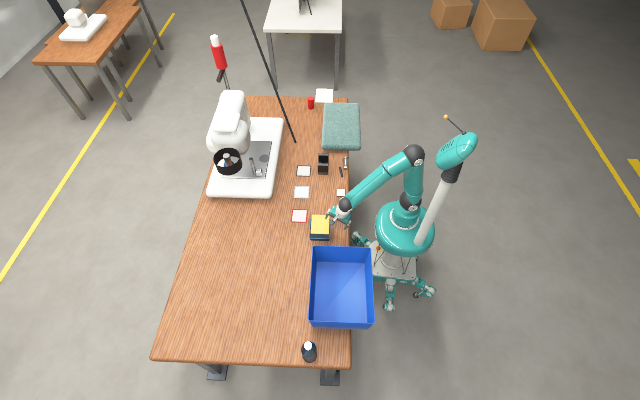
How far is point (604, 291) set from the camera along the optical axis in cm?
254.4

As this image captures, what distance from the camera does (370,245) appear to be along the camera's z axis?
8.173 ft

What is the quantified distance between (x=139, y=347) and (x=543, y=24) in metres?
6.648

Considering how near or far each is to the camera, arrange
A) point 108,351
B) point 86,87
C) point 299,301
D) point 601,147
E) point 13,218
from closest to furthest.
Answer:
point 299,301 < point 108,351 < point 13,218 < point 601,147 < point 86,87

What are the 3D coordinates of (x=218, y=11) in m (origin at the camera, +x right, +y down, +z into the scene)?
(-1.689, -3.137, 5.416)

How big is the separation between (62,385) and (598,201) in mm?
4608

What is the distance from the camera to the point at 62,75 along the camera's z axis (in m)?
4.368

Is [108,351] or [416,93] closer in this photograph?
[108,351]

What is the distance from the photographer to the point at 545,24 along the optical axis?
5038 mm

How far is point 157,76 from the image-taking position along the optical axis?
433.0 centimetres

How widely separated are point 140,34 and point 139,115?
2.005 metres

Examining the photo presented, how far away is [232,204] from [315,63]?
123.29 inches

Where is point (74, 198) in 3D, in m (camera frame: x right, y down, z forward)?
(-2.370, -0.014, 3.141)

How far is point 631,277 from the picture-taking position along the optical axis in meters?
2.609

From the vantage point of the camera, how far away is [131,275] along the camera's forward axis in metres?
2.666

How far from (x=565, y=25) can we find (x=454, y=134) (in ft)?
10.912

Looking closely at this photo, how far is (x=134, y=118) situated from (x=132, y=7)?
1322 millimetres

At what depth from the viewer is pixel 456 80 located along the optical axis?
13.790ft

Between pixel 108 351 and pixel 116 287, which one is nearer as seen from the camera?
pixel 108 351

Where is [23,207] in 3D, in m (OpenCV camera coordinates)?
(-2.810, 0.071, 3.084)

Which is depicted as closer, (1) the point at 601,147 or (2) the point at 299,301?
(2) the point at 299,301

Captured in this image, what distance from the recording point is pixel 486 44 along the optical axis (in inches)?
178.05

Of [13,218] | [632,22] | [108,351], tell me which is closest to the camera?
[108,351]
